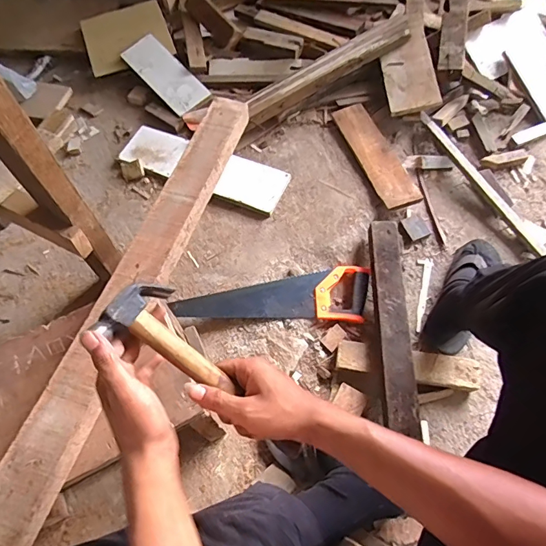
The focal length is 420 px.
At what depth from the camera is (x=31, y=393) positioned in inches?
22.39

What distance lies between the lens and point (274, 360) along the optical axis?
2.622 ft

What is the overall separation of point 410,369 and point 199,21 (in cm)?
104.8

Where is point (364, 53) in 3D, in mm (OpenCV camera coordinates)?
(222, -531, 1031)

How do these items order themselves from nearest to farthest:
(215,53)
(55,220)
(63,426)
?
(63,426) < (55,220) < (215,53)

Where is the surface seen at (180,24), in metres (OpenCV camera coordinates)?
(-0.256, -0.690, 1.194)

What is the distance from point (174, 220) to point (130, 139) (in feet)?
1.642

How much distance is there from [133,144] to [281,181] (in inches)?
14.80

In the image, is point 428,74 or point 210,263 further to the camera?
point 428,74

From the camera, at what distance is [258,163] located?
99.8cm

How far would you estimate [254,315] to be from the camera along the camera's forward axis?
818 mm

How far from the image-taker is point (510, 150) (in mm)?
1025

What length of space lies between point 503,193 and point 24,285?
1.071 metres

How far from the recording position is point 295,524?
531mm

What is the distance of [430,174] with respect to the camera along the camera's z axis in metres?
1.024

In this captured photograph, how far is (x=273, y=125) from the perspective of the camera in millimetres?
1068

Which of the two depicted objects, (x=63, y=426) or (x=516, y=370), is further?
(x=63, y=426)

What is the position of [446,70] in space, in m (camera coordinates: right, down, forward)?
(0.430, -0.499, 1.043)

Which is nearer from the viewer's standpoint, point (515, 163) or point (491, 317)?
point (491, 317)

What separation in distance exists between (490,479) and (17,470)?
49.9 centimetres

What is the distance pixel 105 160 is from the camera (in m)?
1.044

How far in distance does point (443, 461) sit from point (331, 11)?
1203 millimetres

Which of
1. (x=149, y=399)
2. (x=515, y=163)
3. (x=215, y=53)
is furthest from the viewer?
(x=215, y=53)
